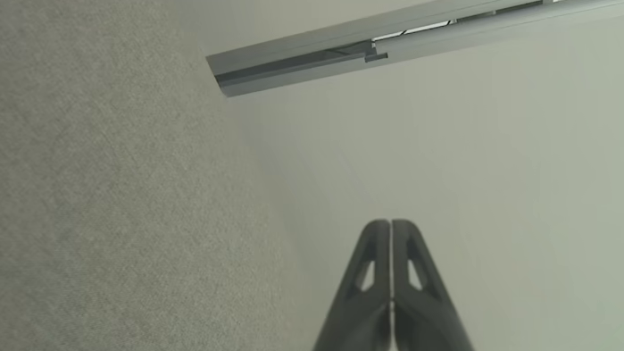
The spot at pixel 462,194 has a depth from the camera of 77.4 cm.
From where the picture was taken, the spot at pixel 577,186 is about 73.3 cm away.
The camera sees the spot at pixel 569,92 at a depth of 65.0 cm.
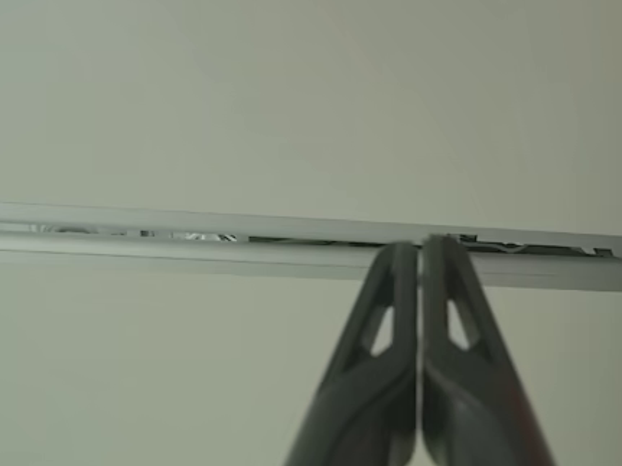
The spot at pixel 35,384 has a depth from the camera of 96.6 cm.
From where the picture was taken, the spot at pixel 615,312 is about 79.2 cm away.
The camera sees the spot at pixel 218,372 at a depth of 91.4 cm.
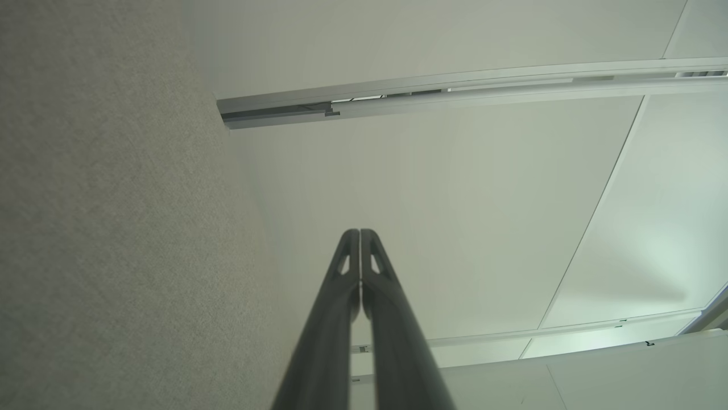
The spot at pixel 654,309 has a depth from the camera of 121.9 cm.
From where the picture was taken, the spot at pixel 550,314 is about 117.4 cm away.
The camera sees the spot at pixel 238,392 at a depth of 29.2 cm.
